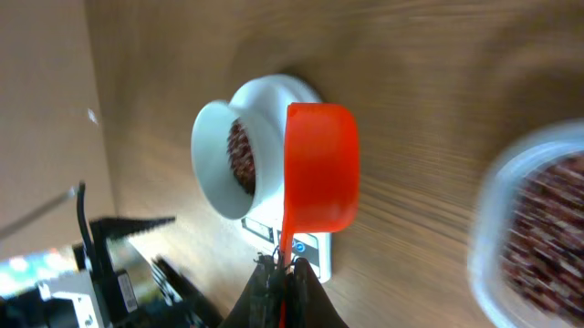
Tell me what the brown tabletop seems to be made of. Wood, or a wood-look material.
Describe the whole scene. A black gripper holds a bright red scoop-like tool over a brown tabletop. Beyond it, a white cup with small dark brown pieces inside is on a white device that looks like a kitchen scale. Part of a white container with more dark brown pieces is at the right edge, and the background is blurry.
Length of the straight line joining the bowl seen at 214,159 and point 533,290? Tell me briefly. The 3D distance between the bowl seen at 214,159 and point 533,290 comes to 0.302 metres.
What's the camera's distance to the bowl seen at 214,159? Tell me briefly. From the lens, the bowl seen at 214,159 is about 0.352 metres away.
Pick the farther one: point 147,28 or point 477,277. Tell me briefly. Between point 147,28 and point 477,277, the more distant from the lens is point 147,28.
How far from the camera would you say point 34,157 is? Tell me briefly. Relative to the camera, point 34,157 sits at a depth of 0.821 metres.
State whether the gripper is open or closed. The gripper looks closed around the thin end of the red tool.
